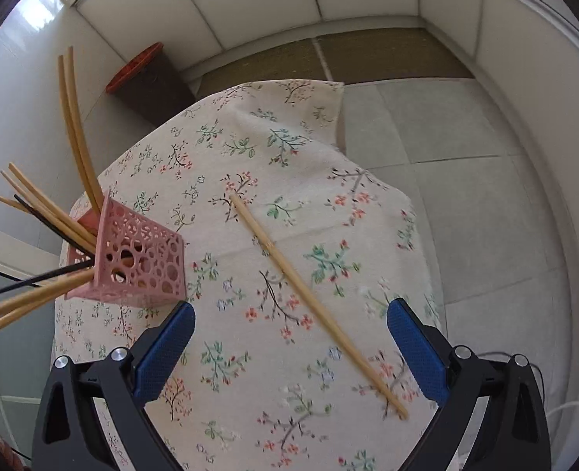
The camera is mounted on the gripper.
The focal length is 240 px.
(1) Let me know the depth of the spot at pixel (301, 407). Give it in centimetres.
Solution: ~14.5 cm.
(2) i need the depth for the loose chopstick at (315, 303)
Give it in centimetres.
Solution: ~16.8 cm.
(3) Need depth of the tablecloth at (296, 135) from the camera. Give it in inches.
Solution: ~8.9 in.
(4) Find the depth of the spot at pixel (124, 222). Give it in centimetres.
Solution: ~16.3 cm.
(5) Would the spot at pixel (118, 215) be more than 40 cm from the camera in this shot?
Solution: Nope.
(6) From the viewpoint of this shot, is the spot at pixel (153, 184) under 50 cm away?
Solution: Yep.
